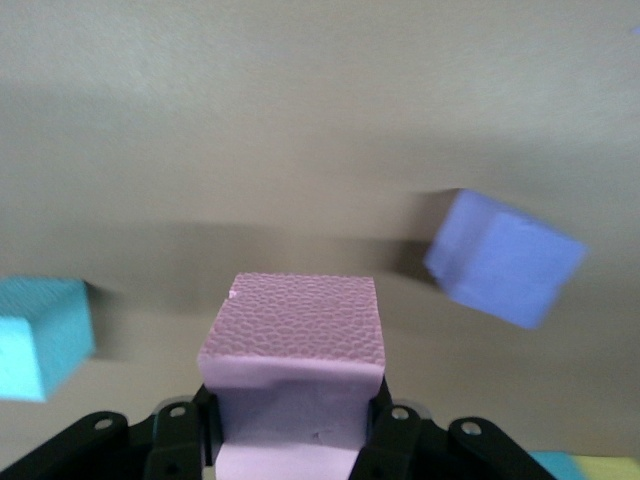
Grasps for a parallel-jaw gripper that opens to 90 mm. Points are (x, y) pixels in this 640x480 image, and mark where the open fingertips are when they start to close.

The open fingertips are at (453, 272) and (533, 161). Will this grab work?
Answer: No

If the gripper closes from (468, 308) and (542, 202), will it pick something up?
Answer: Yes

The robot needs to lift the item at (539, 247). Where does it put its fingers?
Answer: [[461, 307], [533, 195]]

